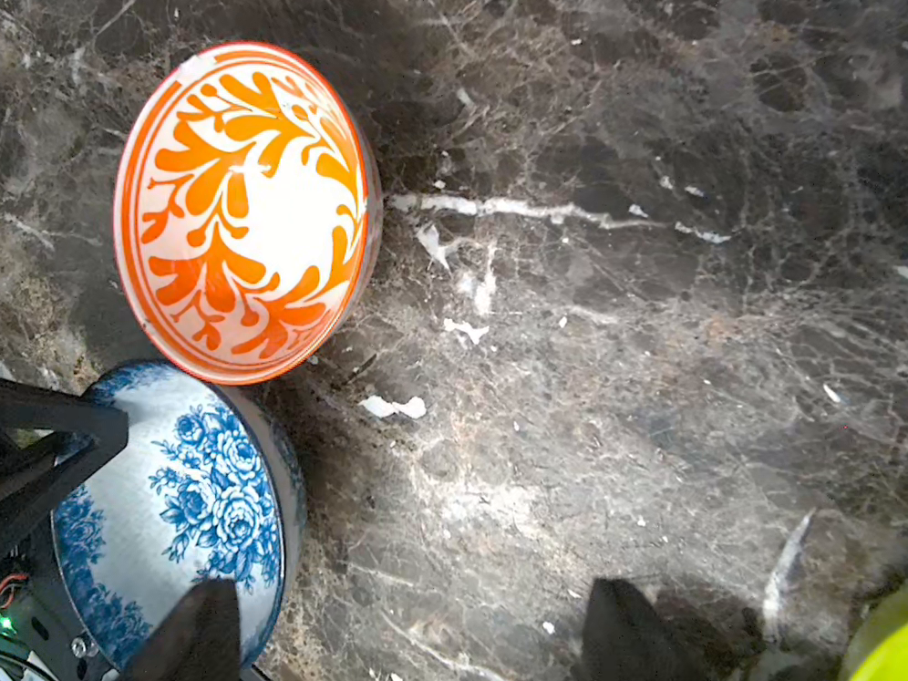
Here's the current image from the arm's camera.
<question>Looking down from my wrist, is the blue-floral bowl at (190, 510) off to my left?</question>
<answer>yes</answer>
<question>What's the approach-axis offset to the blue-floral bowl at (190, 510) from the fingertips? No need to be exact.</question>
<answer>0.14 m</answer>
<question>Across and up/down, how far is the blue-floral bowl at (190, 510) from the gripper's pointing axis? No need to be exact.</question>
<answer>left by 0.10 m, then down by 0.13 m</answer>
